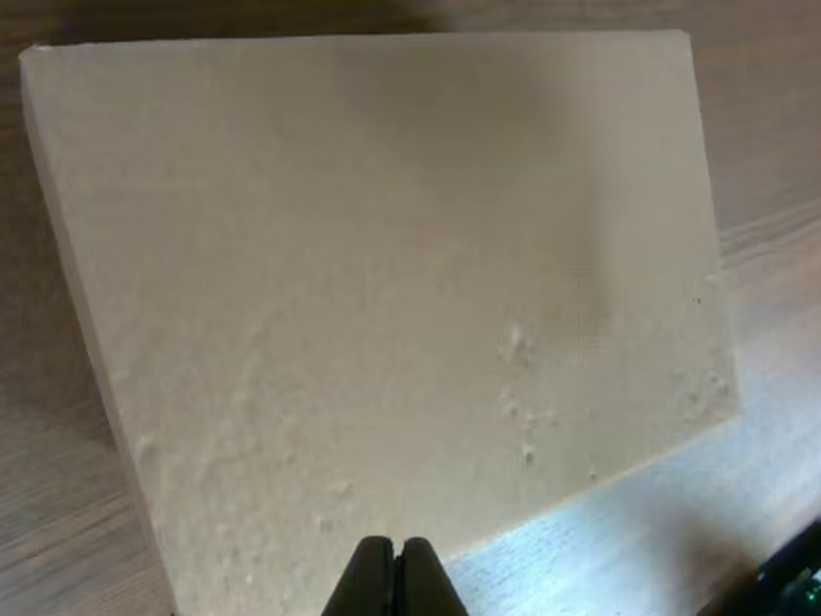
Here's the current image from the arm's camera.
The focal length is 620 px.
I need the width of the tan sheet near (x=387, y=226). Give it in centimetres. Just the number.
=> 13.6
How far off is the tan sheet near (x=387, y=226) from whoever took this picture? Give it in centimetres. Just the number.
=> 15.9
